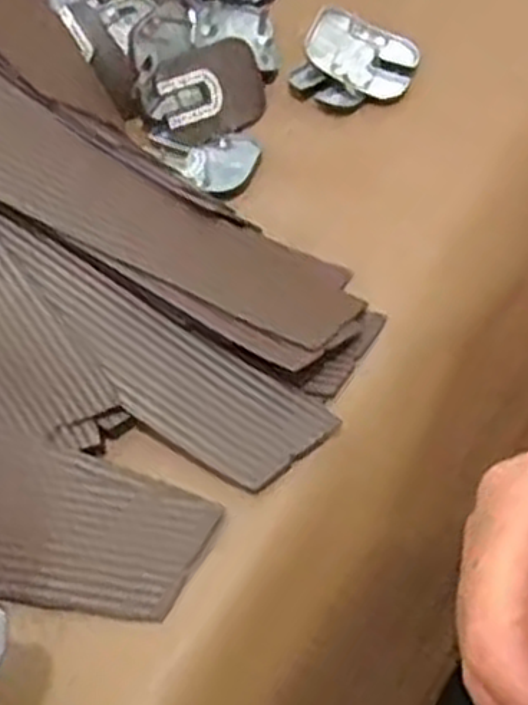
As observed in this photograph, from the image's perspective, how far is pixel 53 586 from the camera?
0.857ft

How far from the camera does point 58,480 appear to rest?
0.890 feet

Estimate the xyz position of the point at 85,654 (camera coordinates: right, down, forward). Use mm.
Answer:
(-43, 72, 255)

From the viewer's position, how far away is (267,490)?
269 mm

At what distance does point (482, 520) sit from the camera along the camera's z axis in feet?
0.638

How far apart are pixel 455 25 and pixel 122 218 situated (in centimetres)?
24.2

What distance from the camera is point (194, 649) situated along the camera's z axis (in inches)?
10.07

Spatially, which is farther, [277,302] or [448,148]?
[448,148]

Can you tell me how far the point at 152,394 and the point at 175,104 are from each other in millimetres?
113

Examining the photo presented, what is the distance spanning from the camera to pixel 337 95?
33.9cm

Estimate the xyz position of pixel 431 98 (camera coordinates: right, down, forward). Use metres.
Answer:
(0.059, -0.090, 0.342)

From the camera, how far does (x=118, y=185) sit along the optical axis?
0.943 feet

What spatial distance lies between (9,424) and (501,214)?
0.172 m

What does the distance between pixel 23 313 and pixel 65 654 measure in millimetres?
90

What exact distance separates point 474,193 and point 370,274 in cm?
5.3

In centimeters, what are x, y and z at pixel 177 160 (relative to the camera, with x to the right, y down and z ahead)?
(-2.9, -6.5, 33.4)

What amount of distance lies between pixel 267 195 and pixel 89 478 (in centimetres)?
10.9

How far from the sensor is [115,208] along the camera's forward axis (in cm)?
28.4

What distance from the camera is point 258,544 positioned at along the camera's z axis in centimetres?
26.5
